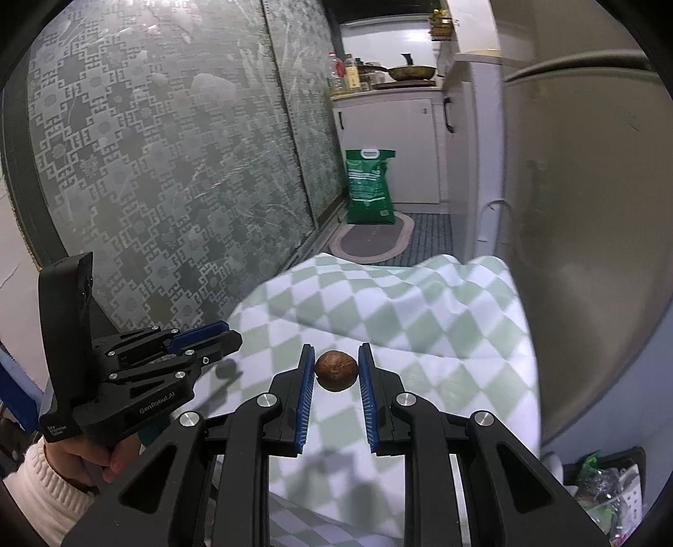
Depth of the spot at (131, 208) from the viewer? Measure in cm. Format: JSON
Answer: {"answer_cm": 38.5}
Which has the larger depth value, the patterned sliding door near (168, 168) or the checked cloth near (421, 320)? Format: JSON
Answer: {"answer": "patterned sliding door"}
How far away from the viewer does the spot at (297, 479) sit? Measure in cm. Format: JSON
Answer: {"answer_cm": 12.5}
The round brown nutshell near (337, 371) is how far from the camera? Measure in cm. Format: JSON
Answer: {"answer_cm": 10.9}
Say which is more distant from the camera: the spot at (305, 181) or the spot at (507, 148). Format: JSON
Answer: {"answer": "spot at (305, 181)"}
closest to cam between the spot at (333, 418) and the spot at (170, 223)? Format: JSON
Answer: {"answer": "spot at (333, 418)"}
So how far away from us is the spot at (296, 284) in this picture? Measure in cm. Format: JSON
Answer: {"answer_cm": 27.6}
